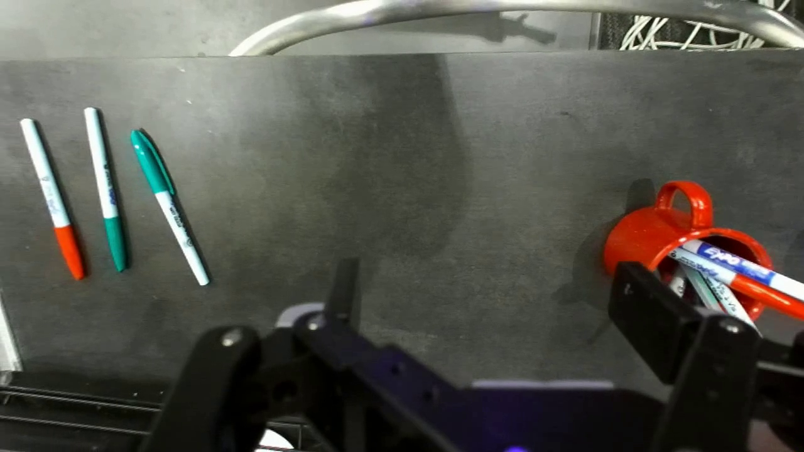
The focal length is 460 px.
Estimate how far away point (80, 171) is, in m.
0.384
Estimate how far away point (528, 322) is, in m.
0.423
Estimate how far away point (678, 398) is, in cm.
8.2
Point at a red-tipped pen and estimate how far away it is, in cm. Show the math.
Location: (53, 197)
Opposite edges: (28, 118), (79, 280)
Span in pixels = √((79 − 28)² + (280 − 118)²) = 170 px
True span ≈ 14.1 cm
Distance from the camera = focal length × true span / span in pixels = 460 × 14.1 / 170 = 38.2 cm
